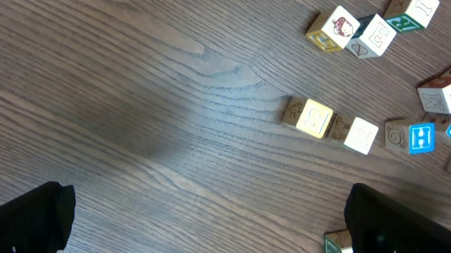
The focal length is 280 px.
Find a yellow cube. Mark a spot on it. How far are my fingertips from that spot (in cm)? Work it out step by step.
Where the fingertips would meet: pixel (197, 199), depth: about 9.5 cm
Yellow cube: pixel (308, 115), depth: about 26.0 cm
Ahead = object depth - fingertip depth = 26.0 - 9.5 = 16.5 cm
Right of the fingertips: about 10.4 cm
Down from the fingertips: about -2.2 cm
Distance = sqrt(ahead^2 + right^2 + down^2) = sqrt(16.5^2 + 10.4^2 + (-2.2)^2) = 19.6 cm
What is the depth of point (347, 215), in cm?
9.3
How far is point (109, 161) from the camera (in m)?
0.262
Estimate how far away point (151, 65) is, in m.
0.263
